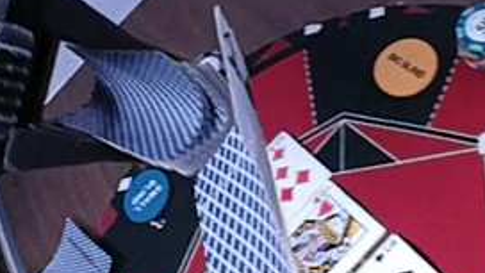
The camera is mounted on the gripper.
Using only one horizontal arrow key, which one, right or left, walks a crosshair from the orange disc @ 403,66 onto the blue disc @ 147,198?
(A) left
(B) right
A
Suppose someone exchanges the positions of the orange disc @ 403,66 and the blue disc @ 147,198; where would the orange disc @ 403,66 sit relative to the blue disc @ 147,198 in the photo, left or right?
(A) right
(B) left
B
